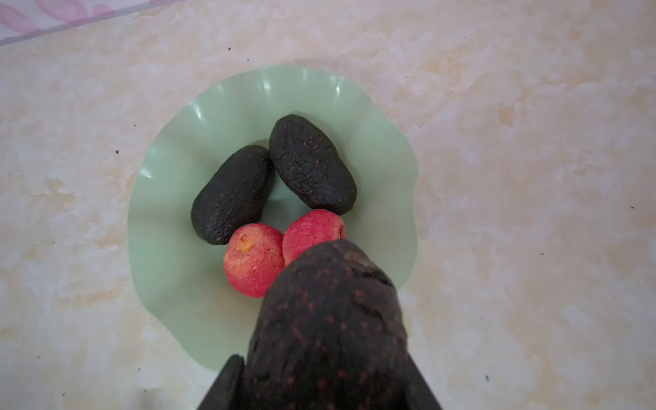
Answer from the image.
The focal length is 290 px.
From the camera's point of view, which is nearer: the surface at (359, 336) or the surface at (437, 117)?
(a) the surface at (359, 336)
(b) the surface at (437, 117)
(a)
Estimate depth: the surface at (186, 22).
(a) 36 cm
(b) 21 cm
(a)
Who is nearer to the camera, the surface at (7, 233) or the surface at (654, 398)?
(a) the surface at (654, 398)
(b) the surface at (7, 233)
(a)
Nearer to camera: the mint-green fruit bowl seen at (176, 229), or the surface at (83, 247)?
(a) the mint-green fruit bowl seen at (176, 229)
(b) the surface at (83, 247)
(a)
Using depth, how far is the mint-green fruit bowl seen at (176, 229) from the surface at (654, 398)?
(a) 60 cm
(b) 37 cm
(b)
